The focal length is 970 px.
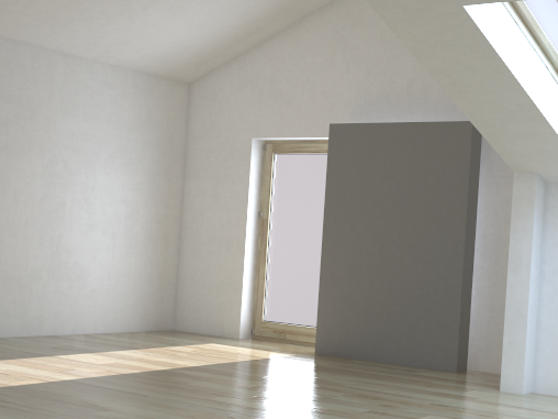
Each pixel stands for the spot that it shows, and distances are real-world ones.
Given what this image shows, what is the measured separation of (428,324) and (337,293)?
42.3 inches

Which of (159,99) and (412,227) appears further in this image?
(159,99)

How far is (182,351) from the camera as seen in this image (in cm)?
918

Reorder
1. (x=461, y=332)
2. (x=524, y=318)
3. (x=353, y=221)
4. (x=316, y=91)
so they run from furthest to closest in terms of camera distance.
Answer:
1. (x=316, y=91)
2. (x=353, y=221)
3. (x=461, y=332)
4. (x=524, y=318)

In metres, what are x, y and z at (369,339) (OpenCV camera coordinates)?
(0.84, 1.22, 9.10)

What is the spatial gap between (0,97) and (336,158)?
3.12m

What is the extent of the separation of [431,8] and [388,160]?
3432mm

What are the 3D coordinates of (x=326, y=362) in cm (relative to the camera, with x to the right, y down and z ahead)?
(43, 138, 882)

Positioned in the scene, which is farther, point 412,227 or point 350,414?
point 412,227

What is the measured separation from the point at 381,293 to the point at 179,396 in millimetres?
3010

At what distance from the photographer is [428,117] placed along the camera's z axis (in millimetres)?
9217

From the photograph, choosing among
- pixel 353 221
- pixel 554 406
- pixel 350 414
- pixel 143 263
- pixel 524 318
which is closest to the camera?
pixel 350 414

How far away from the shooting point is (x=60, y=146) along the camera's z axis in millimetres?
10087

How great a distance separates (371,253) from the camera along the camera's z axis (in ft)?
30.0

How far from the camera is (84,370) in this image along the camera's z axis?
762cm

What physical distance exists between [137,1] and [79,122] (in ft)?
4.94

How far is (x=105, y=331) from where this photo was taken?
34.6 feet

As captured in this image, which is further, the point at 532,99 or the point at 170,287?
the point at 170,287

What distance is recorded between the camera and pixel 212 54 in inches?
423

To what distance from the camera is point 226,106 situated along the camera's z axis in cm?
1095

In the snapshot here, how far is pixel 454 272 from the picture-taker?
8547 millimetres

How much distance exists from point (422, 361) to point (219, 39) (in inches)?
159

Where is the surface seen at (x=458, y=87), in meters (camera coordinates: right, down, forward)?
(1.20, -0.83, 6.52)
